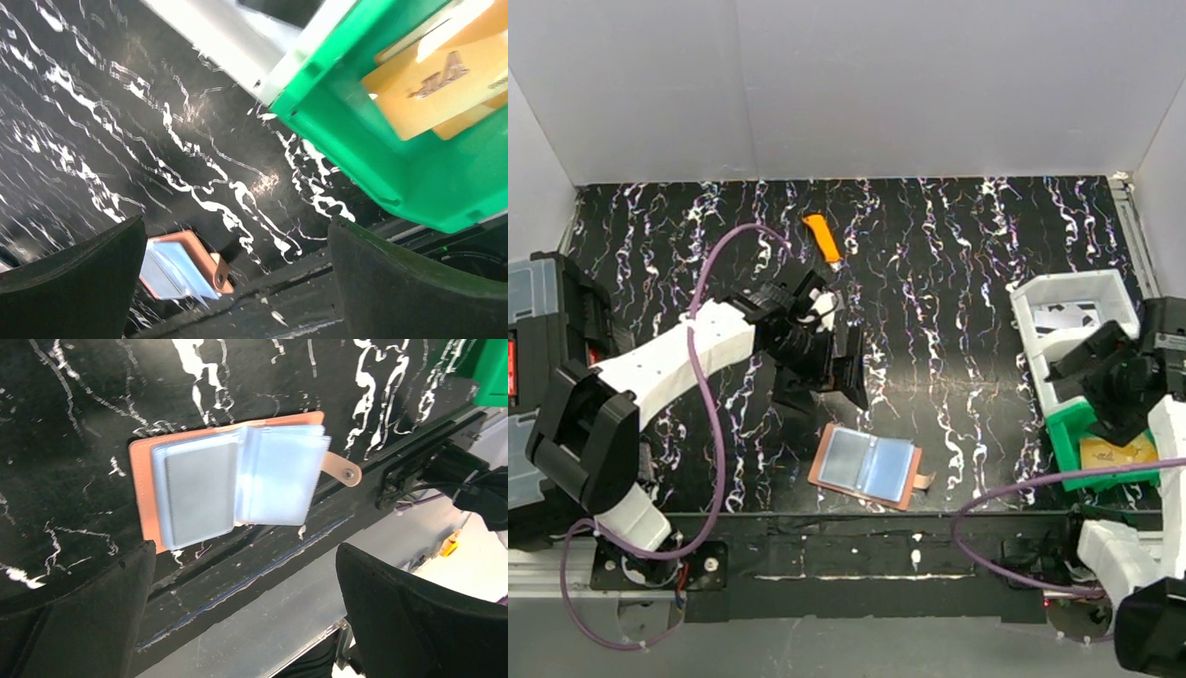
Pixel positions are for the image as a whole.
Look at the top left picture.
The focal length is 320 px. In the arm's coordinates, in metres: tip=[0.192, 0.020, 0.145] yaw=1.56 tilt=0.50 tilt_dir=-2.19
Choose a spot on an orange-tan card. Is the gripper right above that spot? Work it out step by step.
Orange-tan card: at (456, 81)
Going straight down, the gripper lands at: (293, 134)
Offset right in the image ~ 0.092 m
Offset up in the image ~ 0.043 m
Image right, in the arm's axes = (cos(yaw), sin(yaw)) = (cos(1.56), sin(1.56)) = (0.011, 1.000)
Image up, in the arm's axes = (-sin(yaw), cos(yaw)) = (-1.000, 0.011)
Move = offset right * image right + offset up * image up = 0.092 * (0.011, 1.000) + 0.043 * (-1.000, 0.011) = (-0.042, 0.092) m
Target = tip + move = (0.192, 0.020) + (-0.042, 0.092) = (0.150, 0.112) m
Length of the move = sqrt((-0.042)**2 + 0.092**2) = 0.101 m
Lined up (within 0.02 m)? 0.101 >= 0.02, so no
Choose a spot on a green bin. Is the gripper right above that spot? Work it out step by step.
Green bin: at (339, 110)
Going straight down, the gripper lands at: (293, 134)
Offset right in the image ~ 0.027 m
Offset up in the image ~ 0.014 m
Image right, in the arm's axes = (cos(yaw), sin(yaw)) = (cos(1.56), sin(1.56)) = (0.011, 1.000)
Image up, in the arm's axes = (-sin(yaw), cos(yaw)) = (-1.000, 0.011)
Move = offset right * image right + offset up * image up = 0.027 * (0.011, 1.000) + 0.014 * (-1.000, 0.011) = (-0.014, 0.027) m
Target = tip + move = (0.192, 0.020) + (-0.014, 0.027) = (0.178, 0.047) m
Length of the move = sqrt((-0.014)**2 + 0.027**2) = 0.030 m
Lined up (within 0.02 m)? 0.030 >= 0.02, so no
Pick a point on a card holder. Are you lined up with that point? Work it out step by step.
Card holder: at (181, 268)
Going straight down, the gripper lands at: (293, 134)
Offset right in the image ~ -0.132 m
Offset up in the image ~ -0.224 m
Image right, in the arm's axes = (cos(yaw), sin(yaw)) = (cos(1.56), sin(1.56)) = (0.011, 1.000)
Image up, in the arm's axes = (-sin(yaw), cos(yaw)) = (-1.000, 0.011)
Move = offset right * image right + offset up * image up = -0.132 * (0.011, 1.000) + (-0.224) * (-1.000, 0.011) = (0.223, -0.134) m
Target = tip + move = (0.192, 0.020) + (0.223, -0.134) = (0.415, -0.114) m
Length of the move = sqrt(0.223**2 + (-0.134)**2) = 0.260 m
Lined up (within 0.02 m)? 0.260 >= 0.02, so no
